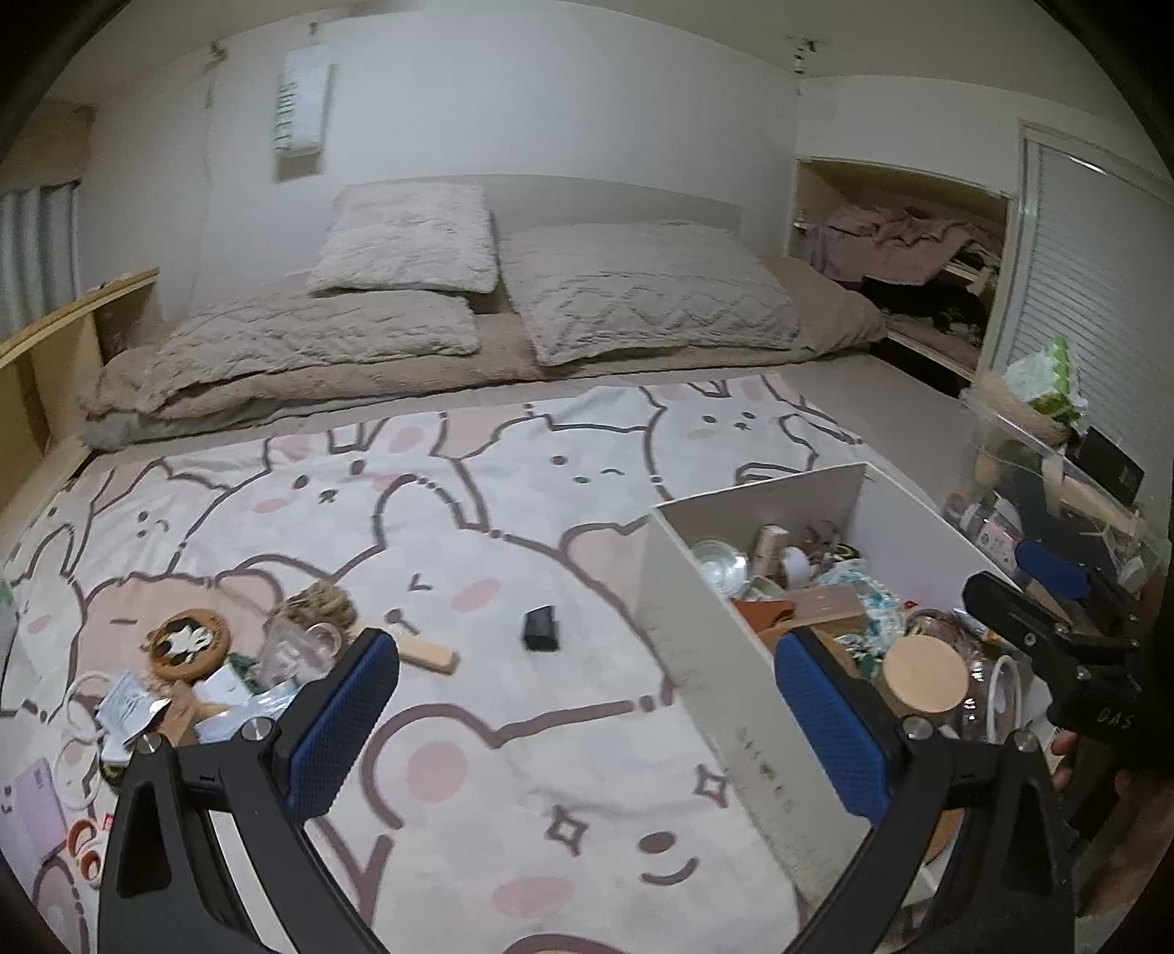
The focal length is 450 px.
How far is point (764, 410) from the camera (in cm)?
72.5
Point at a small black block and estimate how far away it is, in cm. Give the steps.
Pixel: (540, 629)
Endpoints: (538, 606), (541, 651)
Size in the image = sqrt((541 - 538)^2 + (651 - 606)^2) = 45 px
Physical size: about 3.5 cm
Depth = focal length * physical size / size in the image = 450 * 3.5 / 45 = 35.0 cm
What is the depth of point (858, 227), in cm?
97.4
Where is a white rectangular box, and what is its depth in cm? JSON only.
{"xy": [704, 638], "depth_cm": 26.5}
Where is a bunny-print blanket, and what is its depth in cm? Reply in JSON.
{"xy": [454, 514], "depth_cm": 46.4}
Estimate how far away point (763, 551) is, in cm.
37.3
